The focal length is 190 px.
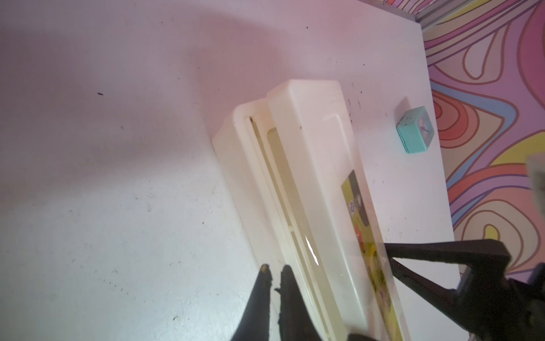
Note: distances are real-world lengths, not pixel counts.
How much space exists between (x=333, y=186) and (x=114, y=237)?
0.16 meters

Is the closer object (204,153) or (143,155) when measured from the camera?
(143,155)

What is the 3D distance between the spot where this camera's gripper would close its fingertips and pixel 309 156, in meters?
0.06

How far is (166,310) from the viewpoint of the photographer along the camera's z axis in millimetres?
153

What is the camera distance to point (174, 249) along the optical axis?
158 millimetres

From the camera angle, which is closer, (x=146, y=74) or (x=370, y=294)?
(x=370, y=294)

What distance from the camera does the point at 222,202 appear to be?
0.591 ft

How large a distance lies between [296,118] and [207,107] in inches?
4.21

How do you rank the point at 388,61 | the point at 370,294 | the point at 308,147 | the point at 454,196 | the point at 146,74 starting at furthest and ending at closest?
the point at 454,196 → the point at 388,61 → the point at 146,74 → the point at 370,294 → the point at 308,147

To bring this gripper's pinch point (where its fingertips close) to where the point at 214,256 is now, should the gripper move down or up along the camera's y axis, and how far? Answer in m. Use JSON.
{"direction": "down", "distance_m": 0.025}

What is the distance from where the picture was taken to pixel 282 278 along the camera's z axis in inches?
3.49

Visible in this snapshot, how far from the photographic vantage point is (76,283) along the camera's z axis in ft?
0.42

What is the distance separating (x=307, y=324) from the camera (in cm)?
6.1

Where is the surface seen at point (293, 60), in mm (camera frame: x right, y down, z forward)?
(26, -126, 238)

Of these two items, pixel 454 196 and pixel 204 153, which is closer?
pixel 204 153

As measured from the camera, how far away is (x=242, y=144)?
0.13 metres

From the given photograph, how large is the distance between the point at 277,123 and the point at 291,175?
0.03 m

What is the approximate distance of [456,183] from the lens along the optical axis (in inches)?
18.53

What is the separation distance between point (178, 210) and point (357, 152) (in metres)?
0.16

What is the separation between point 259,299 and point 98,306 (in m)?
0.14

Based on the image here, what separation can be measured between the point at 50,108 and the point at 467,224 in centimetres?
73.1

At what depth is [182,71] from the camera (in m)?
0.17

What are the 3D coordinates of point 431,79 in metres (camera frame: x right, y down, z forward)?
(0.402, -0.208, 0.480)

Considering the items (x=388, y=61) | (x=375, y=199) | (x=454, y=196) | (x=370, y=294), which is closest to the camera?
(x=370, y=294)

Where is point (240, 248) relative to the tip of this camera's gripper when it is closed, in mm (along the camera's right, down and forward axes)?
(-32, 24, 91)

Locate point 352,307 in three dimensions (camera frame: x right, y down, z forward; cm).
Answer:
(5.1, 8.4, 12.3)

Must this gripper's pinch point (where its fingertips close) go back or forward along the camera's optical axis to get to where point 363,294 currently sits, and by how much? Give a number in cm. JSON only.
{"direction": "forward", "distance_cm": 3.0}
